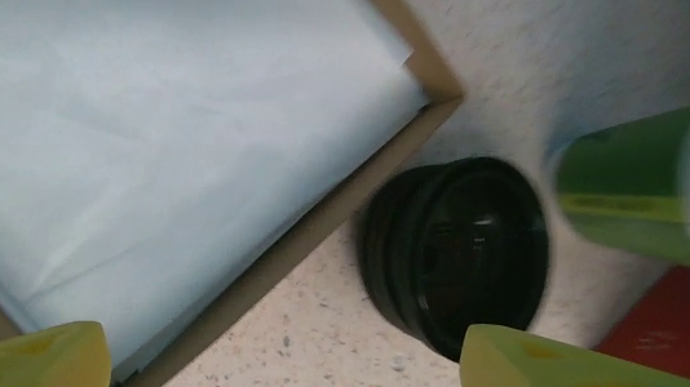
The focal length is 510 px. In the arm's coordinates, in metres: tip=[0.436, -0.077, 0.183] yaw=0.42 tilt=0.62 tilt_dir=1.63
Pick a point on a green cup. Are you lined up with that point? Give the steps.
Green cup: at (622, 174)
Where the gripper would land if lowered vertically: (208, 269)
Offset right in the picture ≈ 0.190 m
Offset up in the picture ≈ 0.045 m
Picture right, in the arm's axes = (cos(yaw), sin(yaw)) = (cos(0.42), sin(0.42)) = (0.913, 0.408)
Picture up, in the arm's axes = (-sin(yaw), cos(yaw)) = (-0.408, 0.913)
Move = offset right · picture right + offset up · picture up = 0.190 · (0.913, 0.408) + 0.045 · (-0.408, 0.913) = (0.155, 0.119) m
Goal = tip + move = (0.436, -0.077) + (0.155, 0.119) = (0.591, 0.042) m
Distance to move = √(0.155² + 0.119²) = 0.195 m
Lined up (within 0.02 m)? 0.195 ≥ 0.02, so no
